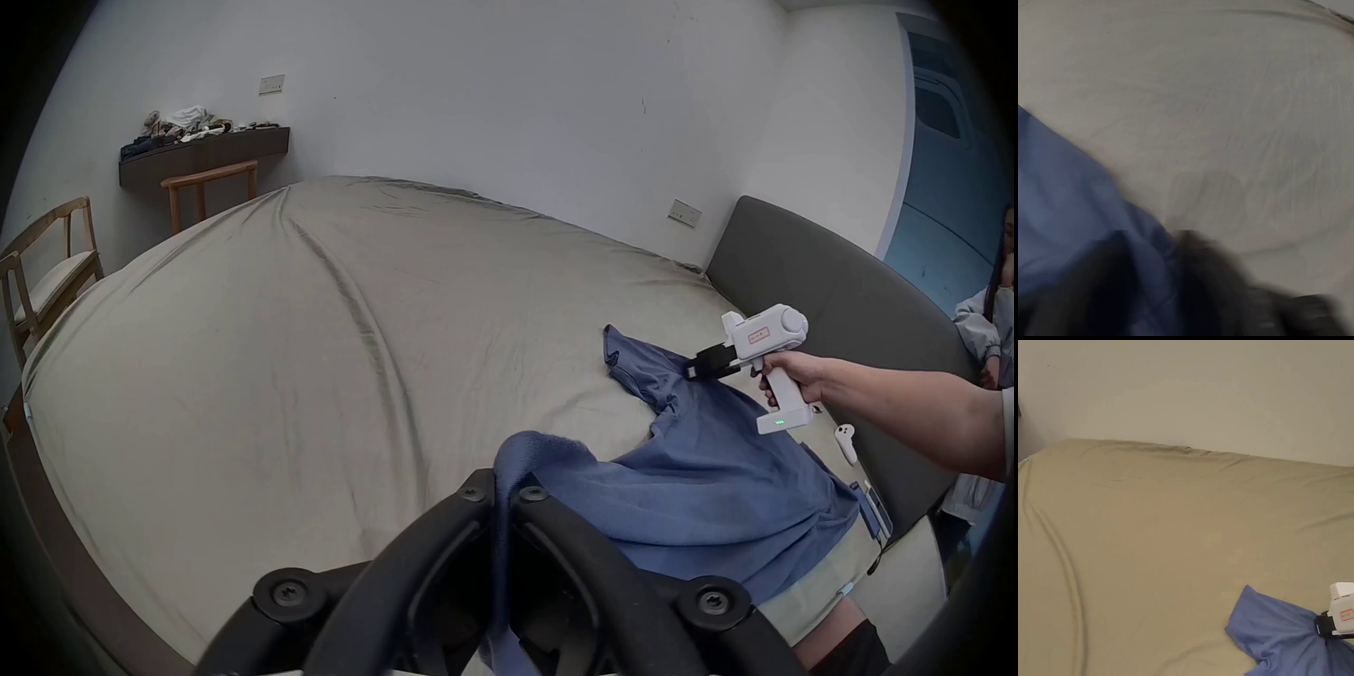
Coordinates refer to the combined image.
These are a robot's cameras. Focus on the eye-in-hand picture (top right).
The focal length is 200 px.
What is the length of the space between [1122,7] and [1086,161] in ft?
1.13

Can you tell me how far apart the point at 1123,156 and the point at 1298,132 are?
156mm

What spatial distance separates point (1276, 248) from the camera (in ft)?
0.39

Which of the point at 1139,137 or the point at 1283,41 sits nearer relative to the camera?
the point at 1139,137

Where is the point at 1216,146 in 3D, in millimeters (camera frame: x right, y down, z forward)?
(24, -16, 149)

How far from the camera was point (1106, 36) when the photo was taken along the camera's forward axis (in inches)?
8.52

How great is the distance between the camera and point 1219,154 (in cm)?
14.6

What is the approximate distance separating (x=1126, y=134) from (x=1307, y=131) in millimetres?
166

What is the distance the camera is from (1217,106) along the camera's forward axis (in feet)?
0.55

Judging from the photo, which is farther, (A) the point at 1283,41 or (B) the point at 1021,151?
(A) the point at 1283,41

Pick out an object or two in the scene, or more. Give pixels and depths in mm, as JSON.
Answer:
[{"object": "blue cloth", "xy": [1028, 198], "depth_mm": 109}]

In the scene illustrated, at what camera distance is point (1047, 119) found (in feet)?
0.48

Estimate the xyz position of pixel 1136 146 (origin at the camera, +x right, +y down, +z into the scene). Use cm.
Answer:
(-3.7, -1.6, 14.2)

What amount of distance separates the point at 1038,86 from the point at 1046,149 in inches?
4.07

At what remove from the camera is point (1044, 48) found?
0.666 ft

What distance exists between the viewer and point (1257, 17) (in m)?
0.29

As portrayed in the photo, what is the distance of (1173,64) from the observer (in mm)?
191

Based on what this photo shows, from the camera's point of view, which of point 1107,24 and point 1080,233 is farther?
point 1107,24
